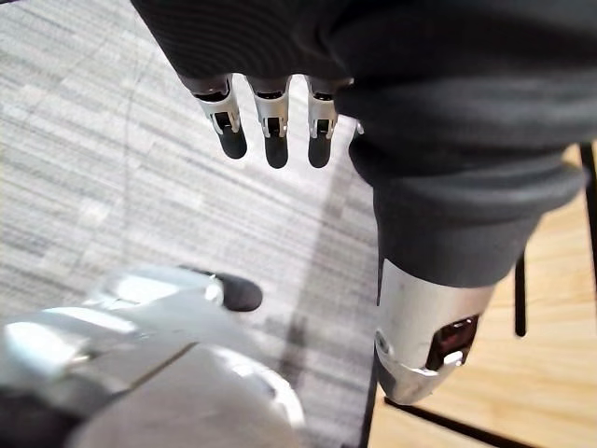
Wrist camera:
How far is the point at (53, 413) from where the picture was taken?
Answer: ~12.1 centimeters
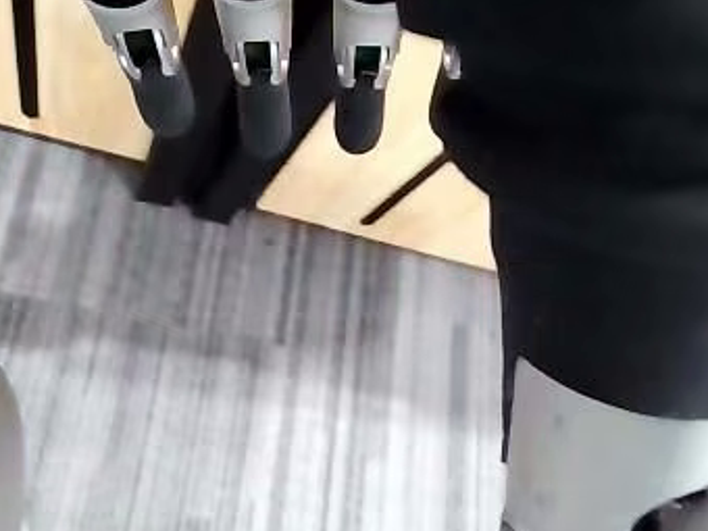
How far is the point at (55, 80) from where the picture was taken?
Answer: ~56.5 centimeters
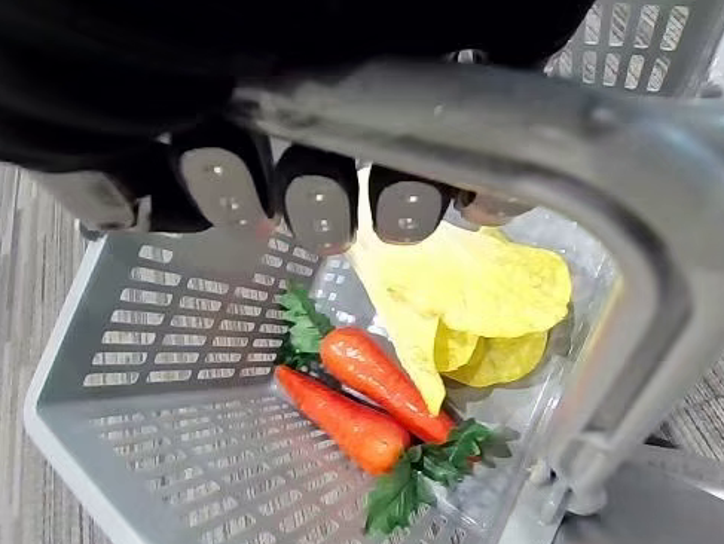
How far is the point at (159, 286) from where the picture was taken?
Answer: ~31.7 centimeters
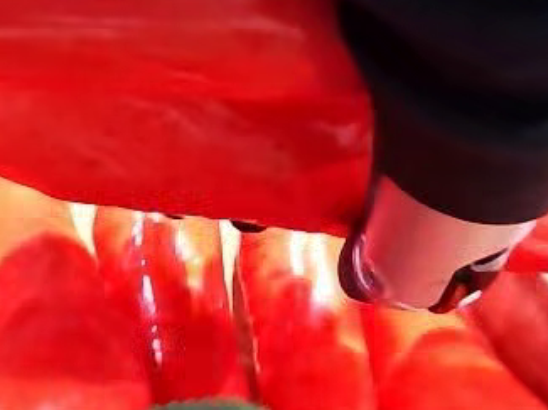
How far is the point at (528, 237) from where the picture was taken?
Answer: ~10.4 centimeters
